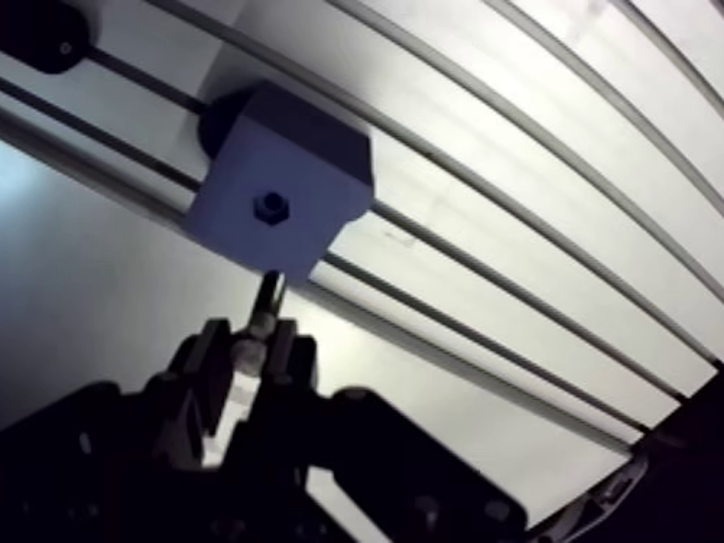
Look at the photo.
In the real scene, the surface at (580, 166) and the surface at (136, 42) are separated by 29.3 centimeters, point to point.
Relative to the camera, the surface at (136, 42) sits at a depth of 29.3 centimeters.
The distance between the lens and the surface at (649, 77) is 29.8 centimeters.
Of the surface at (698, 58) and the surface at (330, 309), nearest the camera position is the surface at (698, 58).
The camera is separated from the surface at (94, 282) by 37.7 centimeters.
